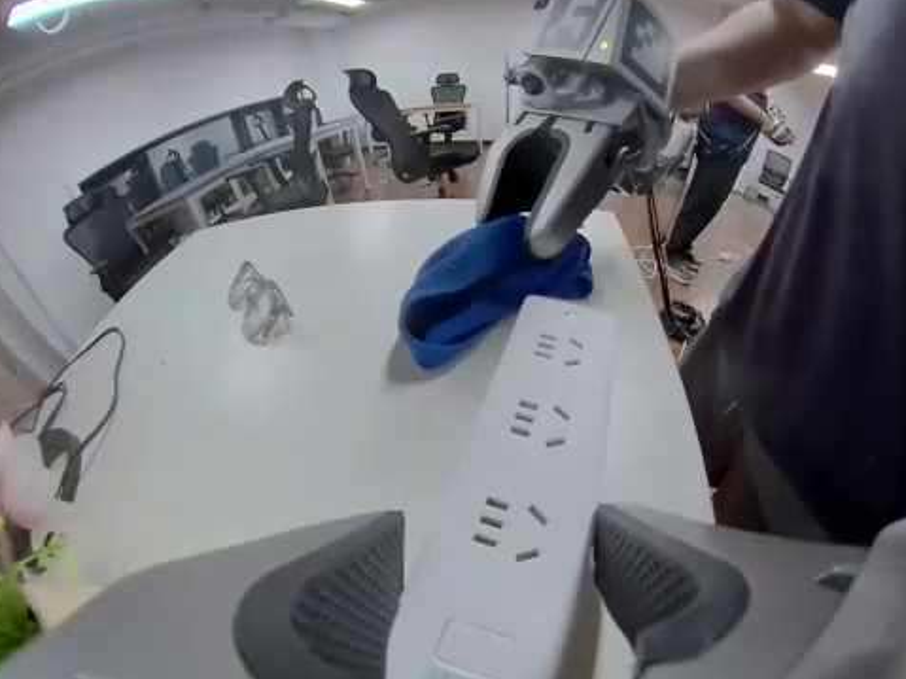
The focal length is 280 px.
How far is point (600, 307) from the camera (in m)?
0.21
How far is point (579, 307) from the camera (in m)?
0.14
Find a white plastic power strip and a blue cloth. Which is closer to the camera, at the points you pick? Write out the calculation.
White plastic power strip: at (515, 492), depth ≈ 9.6 cm
Blue cloth: at (477, 280), depth ≈ 17.3 cm
Compare the depths: 9.6 < 17.3
Answer: white plastic power strip
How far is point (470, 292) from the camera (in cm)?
17.4
